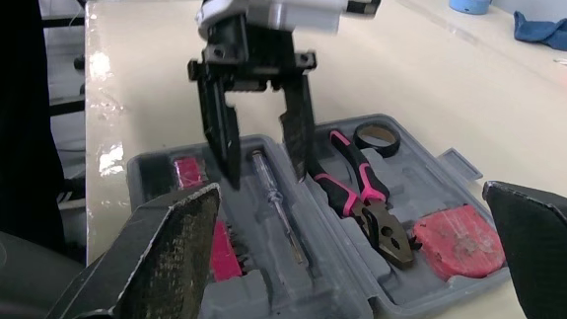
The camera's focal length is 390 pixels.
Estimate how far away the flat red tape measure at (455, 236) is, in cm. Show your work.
Real size ≈ 5.5 cm
Endpoints: (442, 210), (476, 278)
Size in pixels = √((476 − 442)² + (278 − 210)²) = 76 px
Distance from the camera = focal length × real size / size in pixels = 390 × 5.5 / 76 = 28.2 cm
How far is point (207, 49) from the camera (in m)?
0.225
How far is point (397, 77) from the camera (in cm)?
51.2
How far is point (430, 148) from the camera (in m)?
0.392
